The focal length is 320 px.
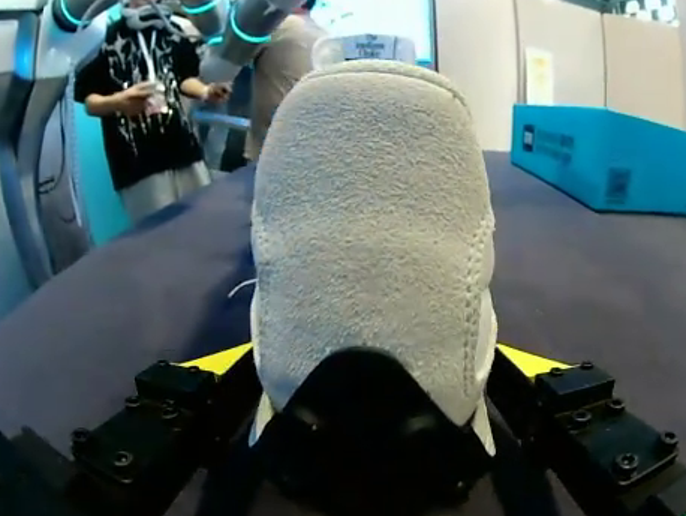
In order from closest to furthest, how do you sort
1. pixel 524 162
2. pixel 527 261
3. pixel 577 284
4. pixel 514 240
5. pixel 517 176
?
pixel 577 284 → pixel 527 261 → pixel 514 240 → pixel 517 176 → pixel 524 162

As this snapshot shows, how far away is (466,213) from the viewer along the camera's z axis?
5.9cm

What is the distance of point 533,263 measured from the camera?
0.224 meters

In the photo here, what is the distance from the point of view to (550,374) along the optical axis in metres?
0.070

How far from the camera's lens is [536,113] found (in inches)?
18.36

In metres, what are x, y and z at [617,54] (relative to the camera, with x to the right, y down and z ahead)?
(1.991, -1.477, 1.272)

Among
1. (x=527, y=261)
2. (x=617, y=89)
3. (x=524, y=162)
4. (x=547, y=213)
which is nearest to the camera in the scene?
(x=527, y=261)

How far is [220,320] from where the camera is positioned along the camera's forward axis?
0.625ft

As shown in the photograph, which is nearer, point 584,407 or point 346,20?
point 584,407

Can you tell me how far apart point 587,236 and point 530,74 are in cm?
210.4

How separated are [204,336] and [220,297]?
4.3 centimetres

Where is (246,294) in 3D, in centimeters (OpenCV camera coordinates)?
(-6.9, 2.6, 21.7)

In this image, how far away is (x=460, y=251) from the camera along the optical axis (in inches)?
2.32

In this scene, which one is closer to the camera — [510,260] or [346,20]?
[510,260]

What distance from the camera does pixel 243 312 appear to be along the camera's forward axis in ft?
0.648

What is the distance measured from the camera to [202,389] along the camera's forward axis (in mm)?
72

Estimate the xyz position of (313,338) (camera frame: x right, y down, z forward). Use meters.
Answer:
(-0.006, 0.016, 0.060)

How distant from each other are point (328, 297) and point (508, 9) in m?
2.433

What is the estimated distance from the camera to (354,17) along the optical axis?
142.4 cm

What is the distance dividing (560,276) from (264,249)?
0.226m

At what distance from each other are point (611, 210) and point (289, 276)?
45.6cm

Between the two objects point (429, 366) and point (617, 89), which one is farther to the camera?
point (617, 89)

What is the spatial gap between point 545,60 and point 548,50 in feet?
0.306
